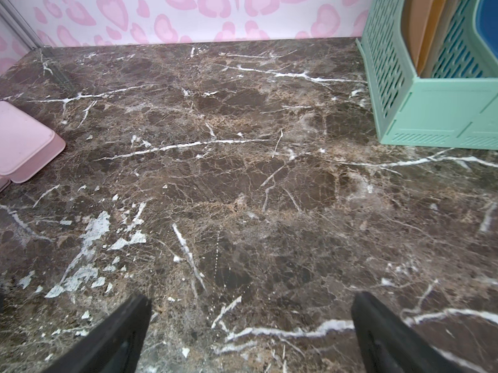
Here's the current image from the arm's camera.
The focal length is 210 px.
* **gripper-frame vertical shift to the green file rack at (455, 111):** Up: 52 mm
* **L/R of the green file rack at (455, 111) w.r.t. gripper:** Right
* **the green file rack at (455, 111) distance along gripper axis:** 184 mm
